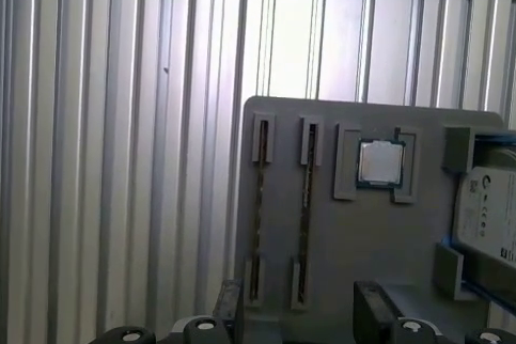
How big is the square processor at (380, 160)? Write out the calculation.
True size ≈ 3.6 cm
Edges: (379, 187), (382, 140)
Apparent size = √((382 − 379)² + (187 − 140)²) = 47 px
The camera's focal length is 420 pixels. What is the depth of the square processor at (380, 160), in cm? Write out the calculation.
Depth = focal length × true size ÷ apparent size = 420 × 3.6 ÷ 47 = 32.2 cm
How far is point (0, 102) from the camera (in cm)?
32.7
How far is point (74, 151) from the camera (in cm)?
33.1
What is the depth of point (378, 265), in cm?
33.8
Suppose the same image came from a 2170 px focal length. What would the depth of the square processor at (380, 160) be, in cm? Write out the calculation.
Depth = focal length × true size ÷ apparent size = 2170 × 3.6 ÷ 47 = 166.2 cm
